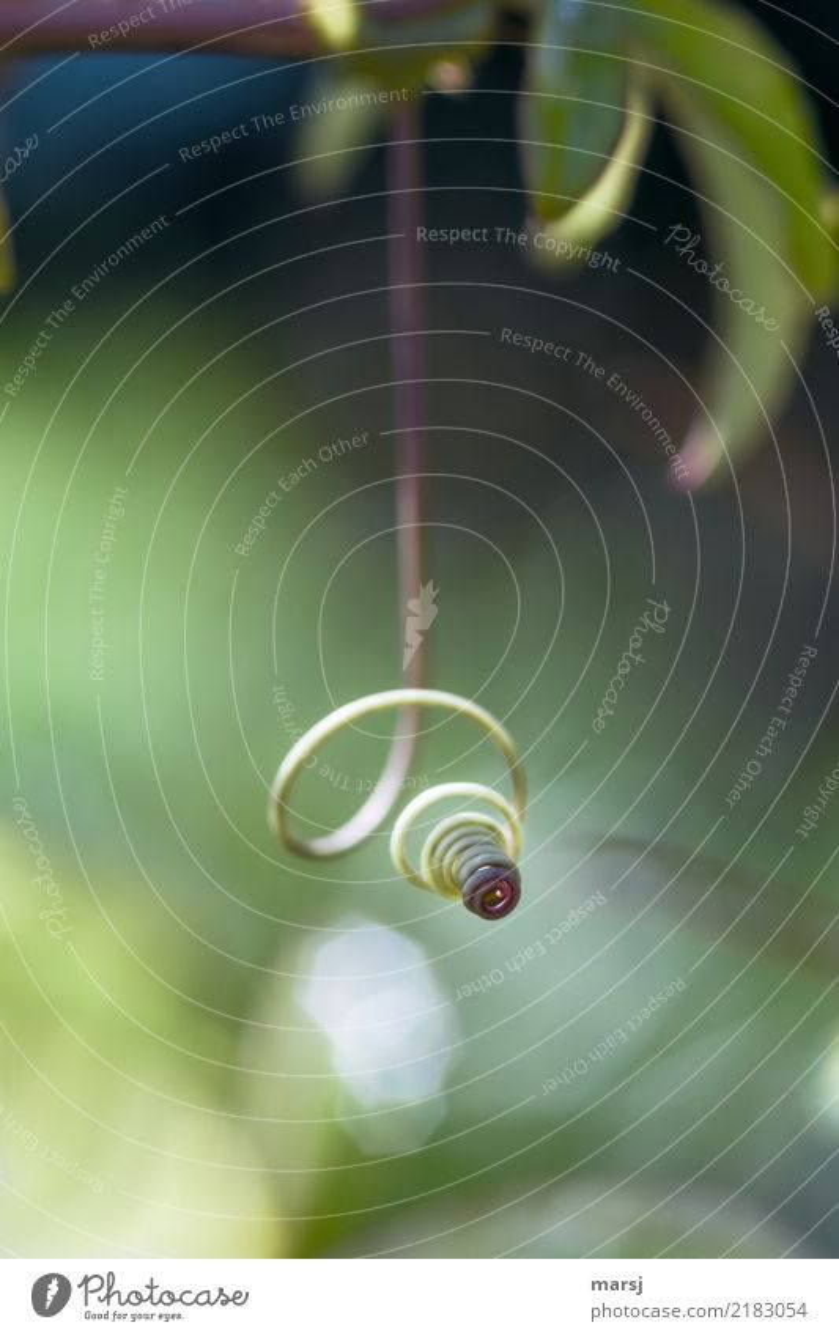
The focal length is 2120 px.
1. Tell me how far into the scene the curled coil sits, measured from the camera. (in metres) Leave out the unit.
0.20
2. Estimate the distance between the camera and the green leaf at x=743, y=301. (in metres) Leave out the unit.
0.20
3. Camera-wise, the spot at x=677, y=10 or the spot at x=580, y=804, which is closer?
spot at x=677, y=10
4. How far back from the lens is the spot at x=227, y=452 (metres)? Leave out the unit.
0.23
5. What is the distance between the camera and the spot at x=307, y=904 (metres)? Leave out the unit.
0.22
